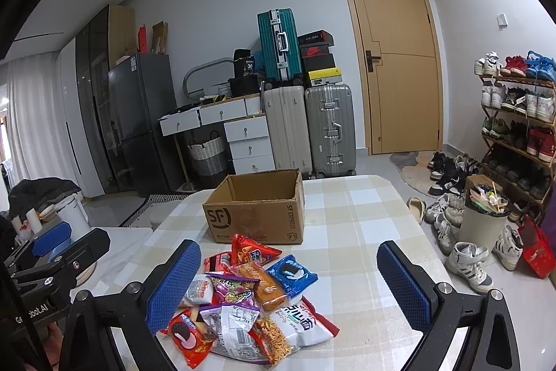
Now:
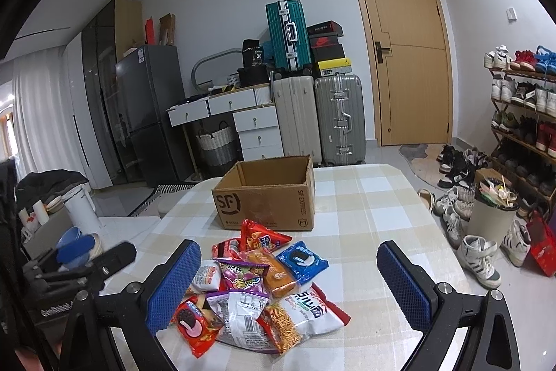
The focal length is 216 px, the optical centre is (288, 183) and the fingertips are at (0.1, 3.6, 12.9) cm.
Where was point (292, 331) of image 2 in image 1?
[283, 343]
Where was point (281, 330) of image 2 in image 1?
[272, 342]
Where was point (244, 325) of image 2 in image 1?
[236, 338]
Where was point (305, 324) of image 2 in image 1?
[295, 336]
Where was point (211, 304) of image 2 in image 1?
[204, 317]
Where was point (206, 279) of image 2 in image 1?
[199, 293]
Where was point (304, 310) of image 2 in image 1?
[294, 323]
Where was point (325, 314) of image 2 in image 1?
[315, 327]
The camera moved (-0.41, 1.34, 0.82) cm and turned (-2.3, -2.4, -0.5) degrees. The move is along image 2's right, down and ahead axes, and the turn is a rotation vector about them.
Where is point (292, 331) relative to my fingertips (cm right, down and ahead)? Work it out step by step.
Same point in image 1: (283, 343)
Lens distortion: too large to triangulate
Depth by eye: about 21.6 cm
Right of the camera: about 0.5 cm
Down from the camera: about 17.9 cm
From the fingertips = (right, down, depth) - fingertips = (0.5, 17.9, 21.6) - (0.1, 3.6, 12.9) = (0.4, 14.3, 8.7) cm
Would closing now pinch that exact spot? no
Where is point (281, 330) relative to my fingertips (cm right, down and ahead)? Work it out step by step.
Same point in image 1: (272, 342)
Lens distortion: too large to triangulate
Depth by eye: about 21.8 cm
Right of the camera: about -0.9 cm
Down from the camera: about 17.9 cm
From the fingertips = (right, down, depth) - fingertips = (-0.9, 17.9, 21.8) - (0.1, 3.6, 12.9) = (-1.0, 14.3, 8.9) cm
Would closing now pinch that exact spot? no
